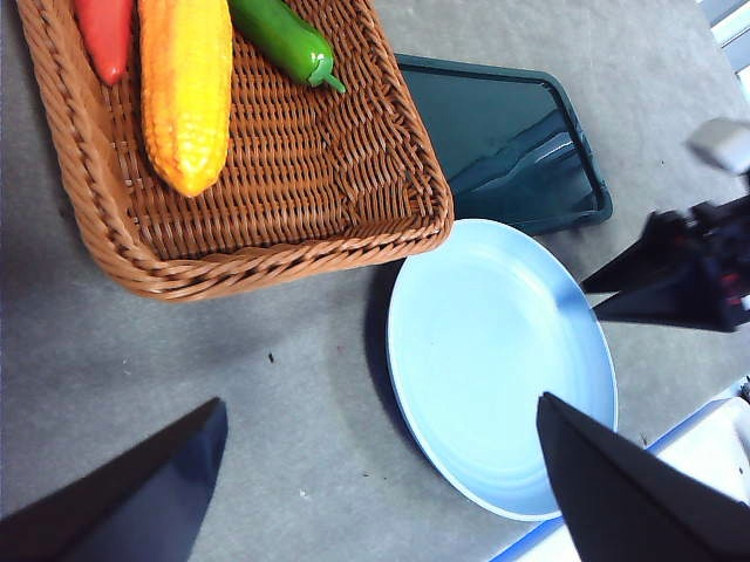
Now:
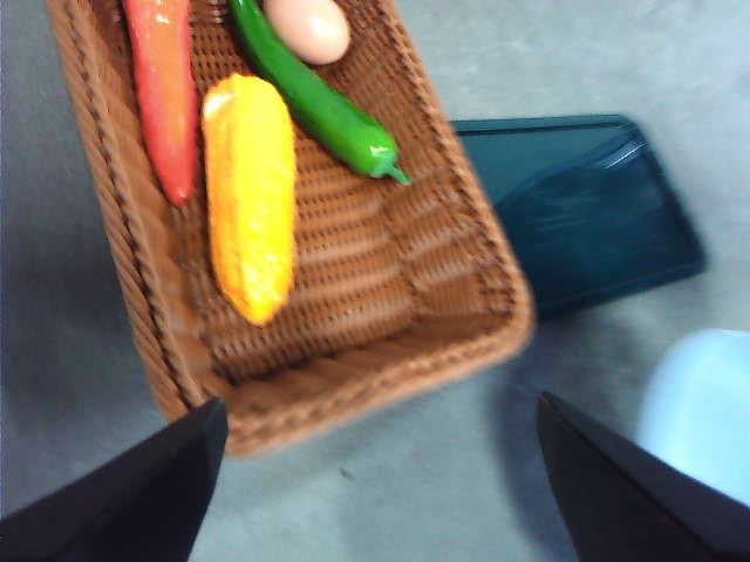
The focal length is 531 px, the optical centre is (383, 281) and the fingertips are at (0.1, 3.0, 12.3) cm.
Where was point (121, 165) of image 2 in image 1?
[55, 19]
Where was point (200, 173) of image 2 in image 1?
[134, 57]
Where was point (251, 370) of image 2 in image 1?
[180, 252]
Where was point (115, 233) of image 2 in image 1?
[46, 79]
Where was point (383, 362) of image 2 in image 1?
[317, 242]
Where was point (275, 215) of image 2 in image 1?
[210, 90]
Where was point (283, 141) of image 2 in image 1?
[221, 25]
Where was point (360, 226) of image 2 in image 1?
[297, 134]
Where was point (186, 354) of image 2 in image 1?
[117, 200]
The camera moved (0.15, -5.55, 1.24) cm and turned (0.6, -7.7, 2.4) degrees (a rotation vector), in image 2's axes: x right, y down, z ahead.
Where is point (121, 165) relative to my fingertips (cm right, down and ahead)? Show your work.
Match in image 1: (55, 19)
Lens distortion: small
Without the rotation = (55, 19) rotated by (-0.6, 7.7, -2.4) degrees = (138, 55)
Parallax in y = 55 - 165 = -110 px
Pixels from centre = 55 - 281 = -226 px
Depth = (focal length × move down - pixels from centre × move ahead) / parallax = (531 × (-5.55) - (-226) × 1.24) / (-110) = (-2947.05 - (-280.24)) / (-110) = -2666.81 / (-110) = 24.2 cm
Right of the camera = (x - centre x) × depth / focal length = (121 - 383) × 24.2 / 531 = -11.9 cm
Down from the camera = (y - centre y) × depth / focal length = (165 - 281) × 24.2 / 531 = -5.3 cm
From the fingertips = (right, down, depth) - fingertips = (-11.9, -5.3, 24.2) - (0.1, 3.0, 12.3) = (-12.0, -8.3, 11.9) cm
Is that point where the fingertips would close? no
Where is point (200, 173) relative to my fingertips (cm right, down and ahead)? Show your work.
Match in image 1: (134, 57)
Lens distortion: small
Without the rotation = (134, 57) rotated by (-0.6, 7.7, -2.4) degrees = (209, 84)
Parallax in y = 84 - 173 = -89 px
Pixels from centre = 84 - 281 = -197 px
Depth = (focal length × move down - pixels from centre × move ahead) / parallax = (531 × (-5.55) - (-197) × 1.24) / (-89) = (-2947.05 - (-244.28)) / (-89) = -2702.77 / (-89) = 30.4 cm
Right of the camera = (x - centre x) × depth / focal length = (200 - 383) × 30.4 / 531 = -10.5 cm
Down from the camera = (y - centre y) × depth / focal length = (173 - 281) × 30.4 / 531 = -6.2 cm
From the fingertips = (right, down, depth) - fingertips = (-10.5, -6.2, 30.4) - (0.1, 3.0, 12.3) = (-10.6, -9.2, 18.1) cm
Is that point where the fingertips would close? no
